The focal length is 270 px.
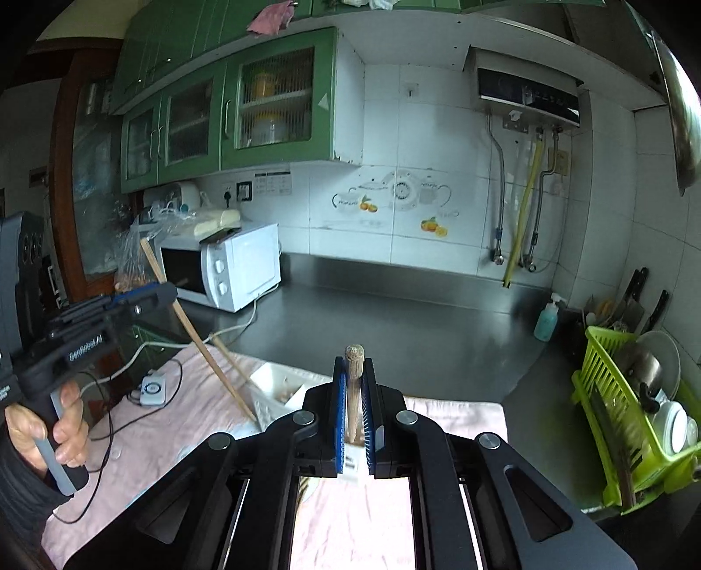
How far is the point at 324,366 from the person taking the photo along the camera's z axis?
63.1cm

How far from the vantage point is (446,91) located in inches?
26.81

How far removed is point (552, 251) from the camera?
776 millimetres

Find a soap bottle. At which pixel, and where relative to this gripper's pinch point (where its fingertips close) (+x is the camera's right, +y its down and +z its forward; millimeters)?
(548,320), offset (650, 37, 580)

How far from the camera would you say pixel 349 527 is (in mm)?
275

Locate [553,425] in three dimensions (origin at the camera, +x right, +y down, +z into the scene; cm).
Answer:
(45.2, 28.1, 42.2)

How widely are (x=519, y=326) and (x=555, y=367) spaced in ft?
0.780

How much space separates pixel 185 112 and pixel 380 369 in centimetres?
107.4

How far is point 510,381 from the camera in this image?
0.571m

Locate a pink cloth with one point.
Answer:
(184,421)

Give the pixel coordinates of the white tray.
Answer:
(274, 382)

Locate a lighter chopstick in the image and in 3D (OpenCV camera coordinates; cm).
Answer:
[353,386], at (0.2, 3.8, 11.3)

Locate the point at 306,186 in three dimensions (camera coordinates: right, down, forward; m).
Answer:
(-0.167, -0.430, 0.970)

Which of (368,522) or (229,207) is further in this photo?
(229,207)

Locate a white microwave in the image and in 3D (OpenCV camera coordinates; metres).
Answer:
(228, 268), at (-0.371, -0.092, 0.765)

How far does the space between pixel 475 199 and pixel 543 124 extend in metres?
0.384

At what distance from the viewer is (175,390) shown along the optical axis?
0.486 meters

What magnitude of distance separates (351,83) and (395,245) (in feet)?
1.955

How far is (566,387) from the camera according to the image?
52.4cm

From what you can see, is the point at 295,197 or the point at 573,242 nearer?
the point at 573,242

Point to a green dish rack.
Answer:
(614, 395)

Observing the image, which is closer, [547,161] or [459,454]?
[459,454]

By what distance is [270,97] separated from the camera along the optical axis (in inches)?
23.54
